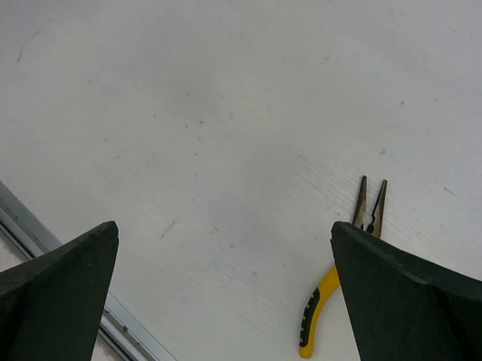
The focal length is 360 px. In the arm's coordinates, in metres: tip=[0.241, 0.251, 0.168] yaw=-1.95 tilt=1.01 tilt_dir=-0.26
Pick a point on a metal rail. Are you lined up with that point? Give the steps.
Metal rail: pixel (24, 238)
Going straight down, the gripper lands at: (263, 232)
Error right in the image ≈ -0.250 m
Error up in the image ≈ -0.004 m
Image right, in the arm's axes = (cos(yaw), sin(yaw)) = (cos(-1.95), sin(-1.95)) = (-0.370, -0.929)
Image up, in the arm's axes = (-sin(yaw), cos(yaw)) = (0.929, -0.370)
Move = error right × image right + error up × image up = -0.250 × (-0.370, -0.929) + (-0.004) × (0.929, -0.370) = (0.089, 0.234) m
Target = tip + move = (0.241, 0.251) + (0.089, 0.234) = (0.330, 0.485) m
Length of the move = √(0.089² + 0.234²) = 0.250 m
Lined up (within 0.02 m)? 0.250 ≥ 0.02, so no
